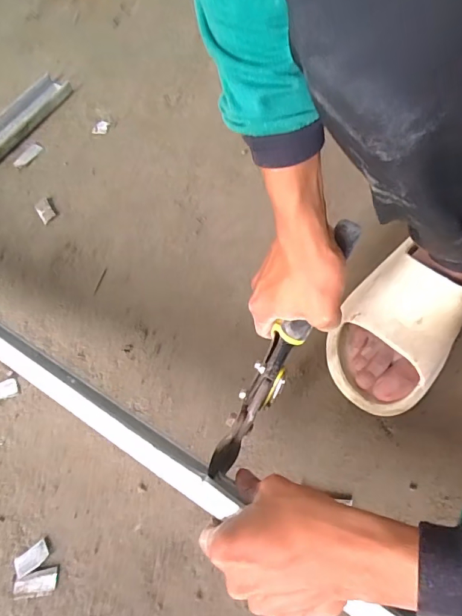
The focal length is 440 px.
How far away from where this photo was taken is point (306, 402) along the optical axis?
0.468 metres

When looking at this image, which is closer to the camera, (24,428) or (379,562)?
(379,562)

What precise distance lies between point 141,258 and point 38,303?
13.4cm

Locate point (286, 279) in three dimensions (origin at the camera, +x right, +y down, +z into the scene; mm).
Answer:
(42, -22, 336)

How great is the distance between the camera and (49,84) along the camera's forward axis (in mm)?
707

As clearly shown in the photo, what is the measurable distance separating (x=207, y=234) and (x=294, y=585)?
1.315ft

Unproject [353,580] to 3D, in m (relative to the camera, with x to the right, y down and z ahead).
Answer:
(0.073, 0.162, 0.262)

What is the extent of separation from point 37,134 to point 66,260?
0.236 metres

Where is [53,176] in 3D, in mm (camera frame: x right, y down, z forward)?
(-249, -186, 624)

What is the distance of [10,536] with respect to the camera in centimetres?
42.6

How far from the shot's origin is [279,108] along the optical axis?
0.831ft

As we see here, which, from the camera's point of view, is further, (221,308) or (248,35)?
(221,308)

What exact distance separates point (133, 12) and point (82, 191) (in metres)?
0.419

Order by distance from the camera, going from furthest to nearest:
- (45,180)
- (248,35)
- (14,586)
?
(45,180) → (14,586) → (248,35)

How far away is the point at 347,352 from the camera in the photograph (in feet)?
1.532

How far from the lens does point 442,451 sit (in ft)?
1.439

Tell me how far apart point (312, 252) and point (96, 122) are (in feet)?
1.617

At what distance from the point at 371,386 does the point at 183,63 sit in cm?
56.3

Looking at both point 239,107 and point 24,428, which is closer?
point 239,107

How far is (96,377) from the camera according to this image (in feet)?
1.625

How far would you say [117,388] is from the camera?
491mm

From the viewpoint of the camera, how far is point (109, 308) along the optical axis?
532 mm

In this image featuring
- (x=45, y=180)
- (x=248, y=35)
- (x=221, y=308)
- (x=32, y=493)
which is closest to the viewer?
(x=248, y=35)
